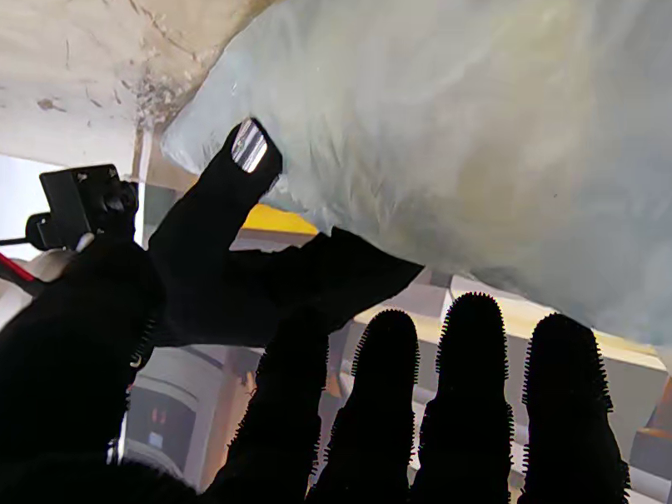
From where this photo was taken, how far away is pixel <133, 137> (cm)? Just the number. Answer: 47.0
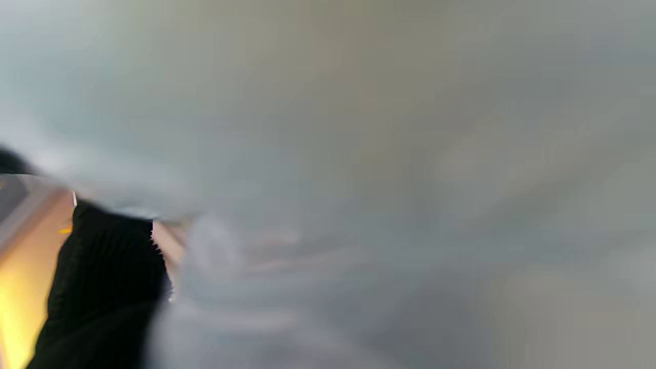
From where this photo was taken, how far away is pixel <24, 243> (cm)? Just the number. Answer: 61.2
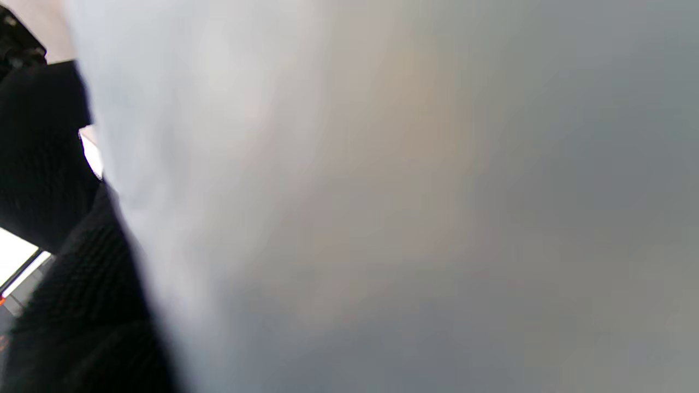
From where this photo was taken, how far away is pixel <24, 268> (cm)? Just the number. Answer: 82.7
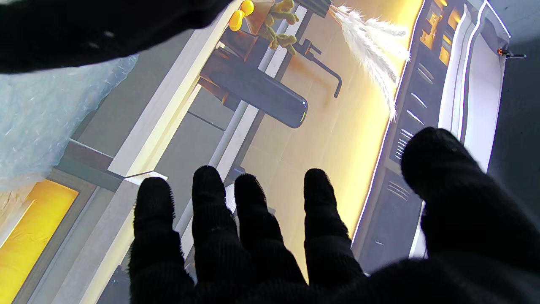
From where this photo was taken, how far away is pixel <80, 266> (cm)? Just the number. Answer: 38.7
